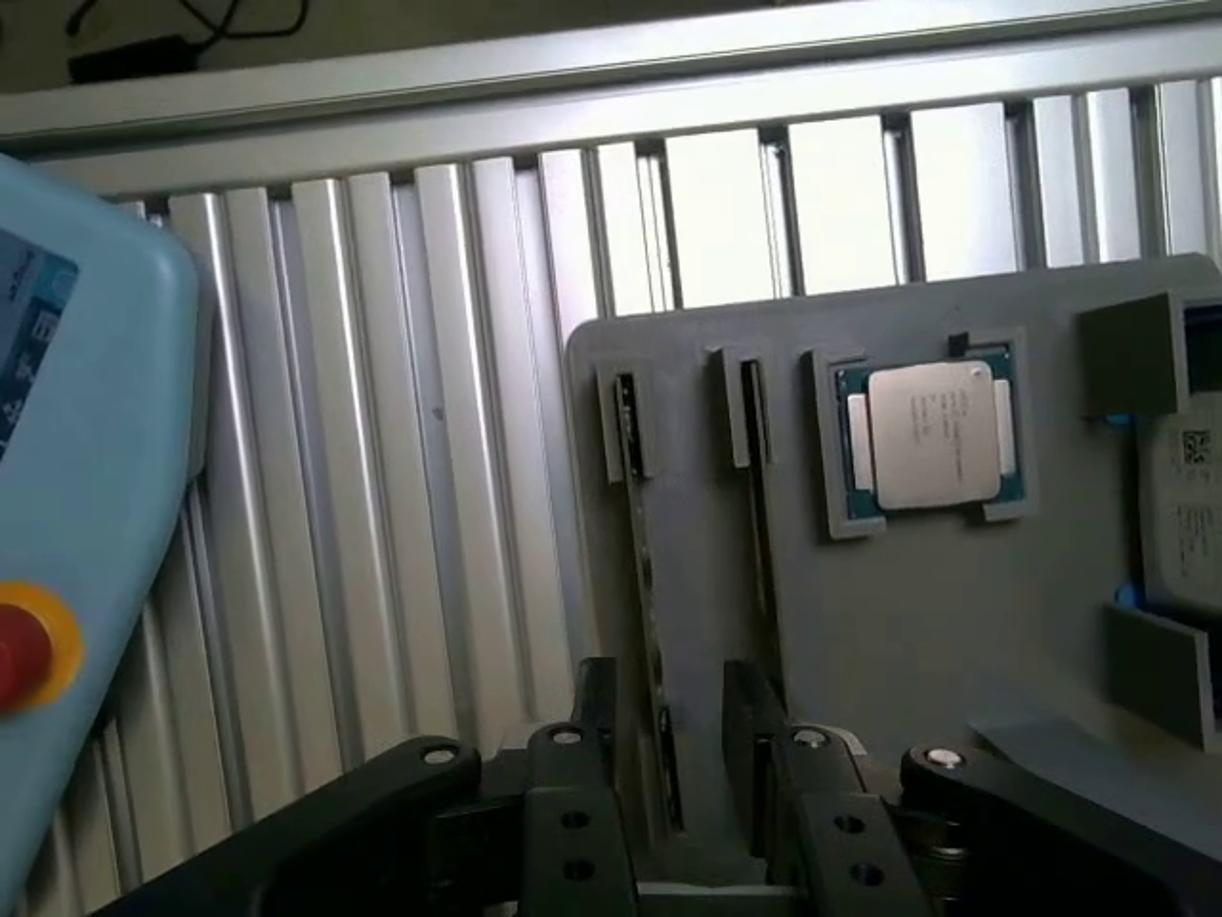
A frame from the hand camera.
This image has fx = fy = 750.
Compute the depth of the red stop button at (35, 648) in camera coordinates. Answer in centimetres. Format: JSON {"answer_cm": 20.2}
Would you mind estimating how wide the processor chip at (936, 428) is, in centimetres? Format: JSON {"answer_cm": 3.8}
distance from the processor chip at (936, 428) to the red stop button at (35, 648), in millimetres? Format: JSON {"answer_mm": 261}
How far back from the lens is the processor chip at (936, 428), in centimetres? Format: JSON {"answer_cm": 22.2}
